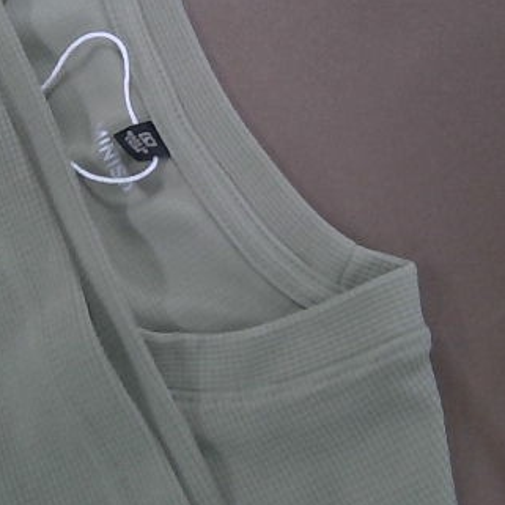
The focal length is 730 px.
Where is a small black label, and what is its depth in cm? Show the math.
Location: (140, 140)
Edge pixels: (130, 124), (150, 160)
Apparent size = sqrt((150 - 130)^2 + (160 - 124)^2) = 41 px
Real size ≈ 1.4 cm
Depth = focal length * real size / apparent size = 730 * 1.4 / 41 = 24.9 cm
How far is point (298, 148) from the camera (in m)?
0.238
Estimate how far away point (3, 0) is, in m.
0.256
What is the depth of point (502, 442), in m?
0.215
